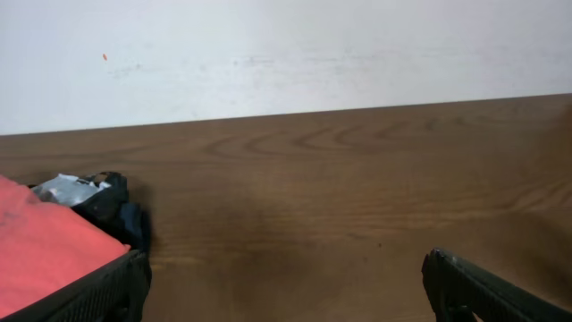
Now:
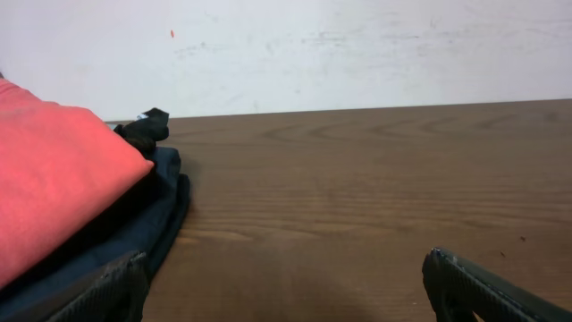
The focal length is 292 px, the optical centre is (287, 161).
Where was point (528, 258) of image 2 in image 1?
[379, 260]
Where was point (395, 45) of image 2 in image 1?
[317, 65]
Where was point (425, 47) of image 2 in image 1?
[342, 67]
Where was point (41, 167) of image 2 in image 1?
[52, 273]
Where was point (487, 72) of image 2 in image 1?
[391, 85]
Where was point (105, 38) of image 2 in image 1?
[29, 59]
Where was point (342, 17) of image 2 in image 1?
[270, 44]
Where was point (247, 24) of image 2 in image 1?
[180, 49]
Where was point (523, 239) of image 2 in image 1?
[380, 245]
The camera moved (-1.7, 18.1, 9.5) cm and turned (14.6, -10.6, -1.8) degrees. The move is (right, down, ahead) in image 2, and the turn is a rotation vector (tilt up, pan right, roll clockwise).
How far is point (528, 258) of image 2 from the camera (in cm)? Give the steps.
In image 1: (379, 260)
Lens distortion: small
Without the rotation = (379, 260) rotated by (-14.6, 10.6, 1.8) degrees = (456, 372)
Parallax in y = 372 − 258 = 114 px
Pixels from centre = 372 − 161 = 211 px
Depth = (focal length × move down − pixels from centre × move ahead) ÷ parallax = (292 × 18.1 − 211 × 9.5) ÷ 114 = (5285.2 − 2004.5) ÷ 114 = 3280.7 ÷ 114 = 28.8 cm
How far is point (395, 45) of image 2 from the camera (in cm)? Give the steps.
In image 1: (317, 65)
Lens distortion: small
Without the rotation = (317, 65) rotated by (-14.6, 10.6, 1.8) degrees = (373, 143)
Parallax in y = 143 − 45 = 98 px
Pixels from centre = 143 − 161 = -18 px
Depth = (focal length × move down − pixels from centre × move ahead) ÷ parallax = (292 × 18.1 − (-18) × 9.5) ÷ 98 = (5285.2 − (-171)) ÷ 98 = 5456.2 ÷ 98 = 55.7 cm
